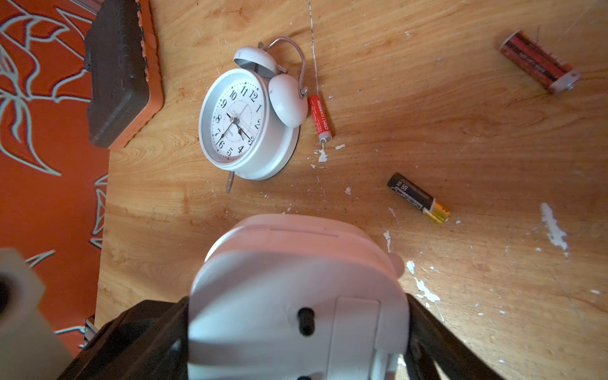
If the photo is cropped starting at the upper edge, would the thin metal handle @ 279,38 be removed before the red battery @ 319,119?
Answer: Yes
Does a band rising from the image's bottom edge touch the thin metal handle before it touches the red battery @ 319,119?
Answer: No
